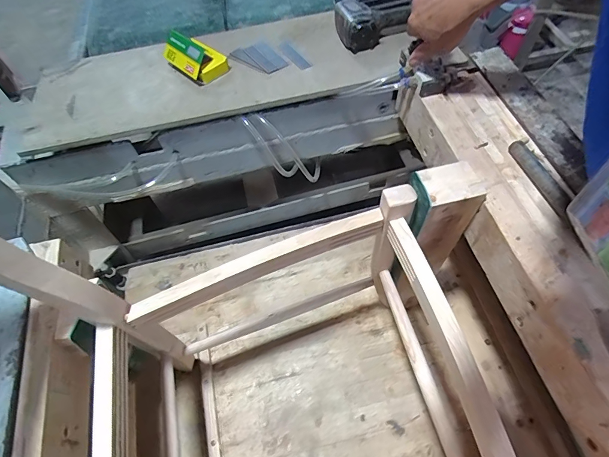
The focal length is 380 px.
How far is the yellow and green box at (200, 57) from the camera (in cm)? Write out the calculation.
Opposite edges: (167, 39), (228, 72)
Actual size ~ 13.7 cm
Size in pixels = sqrt((228 - 167)**2 + (72 - 39)**2) = 69 px
Distance = focal length * actual size / size in pixels = 380 * 13.7 / 69 = 75.4 cm
